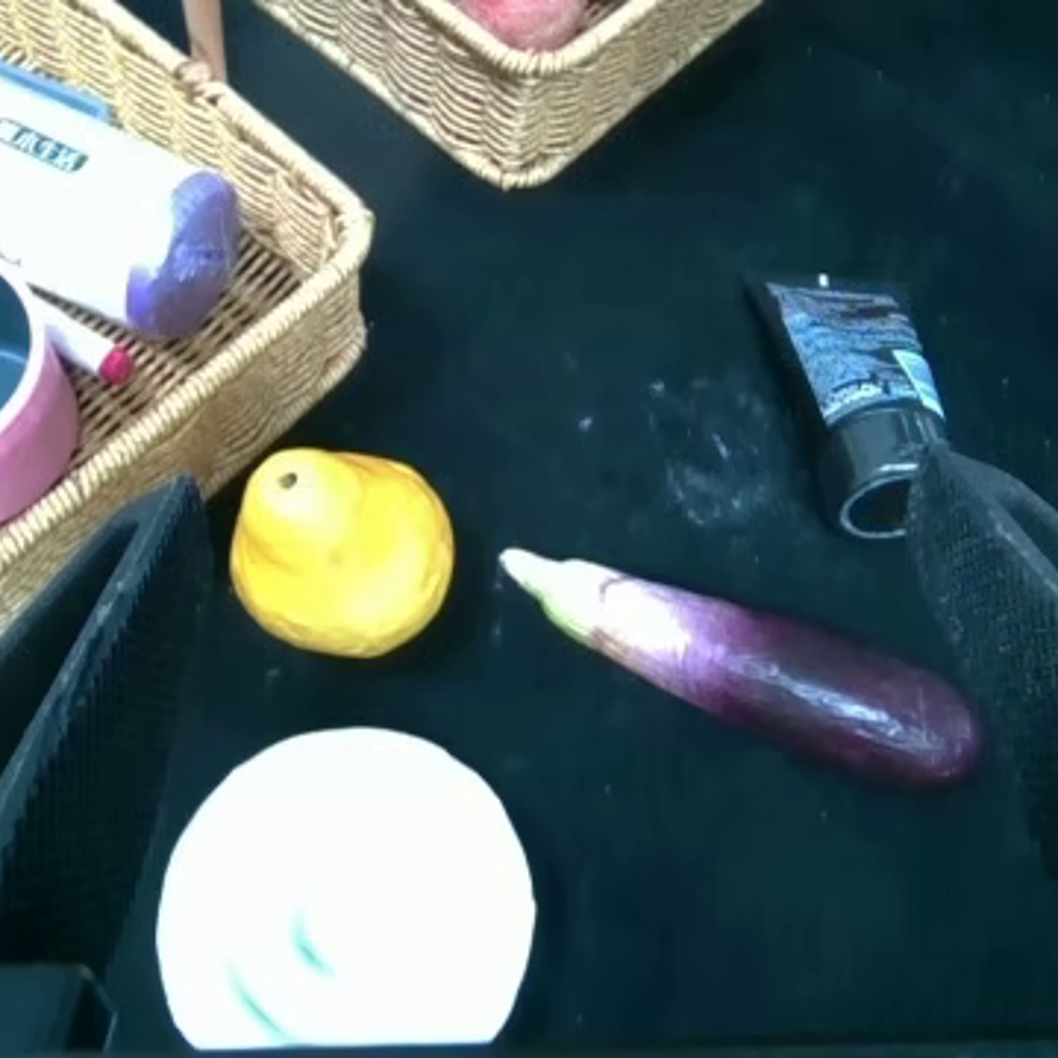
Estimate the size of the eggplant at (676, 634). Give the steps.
Real size ~ 17.1 cm
Edges: (505, 562), (976, 760)
Size in the image = sqrt((976 - 505)**2 + (760 - 562)**2) = 511 px
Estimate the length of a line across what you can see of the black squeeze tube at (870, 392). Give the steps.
Real size ~ 5.3 cm
Edges: (802, 416), (930, 373)
Size in the image = sqrt((930 - 802)**2 + (416 - 373)**2) = 135 px
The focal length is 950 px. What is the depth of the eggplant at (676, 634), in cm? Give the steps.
Depth = focal length * real size / size in the image = 950 * 17.1 / 511 = 31.8 cm
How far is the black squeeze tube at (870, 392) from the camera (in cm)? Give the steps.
Depth = focal length * real size / size in the image = 950 * 5.3 / 135 = 37.3 cm
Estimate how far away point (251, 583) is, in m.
0.29
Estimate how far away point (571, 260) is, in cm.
41.6
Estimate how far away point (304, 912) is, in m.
0.28
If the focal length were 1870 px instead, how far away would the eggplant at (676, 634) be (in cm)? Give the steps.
Depth = focal length * real size / size in the image = 1870 * 17.1 / 511 = 62.6 cm
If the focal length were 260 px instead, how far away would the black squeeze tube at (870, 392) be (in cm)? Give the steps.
Depth = focal length * real size / size in the image = 260 * 5.3 / 135 = 10.2 cm
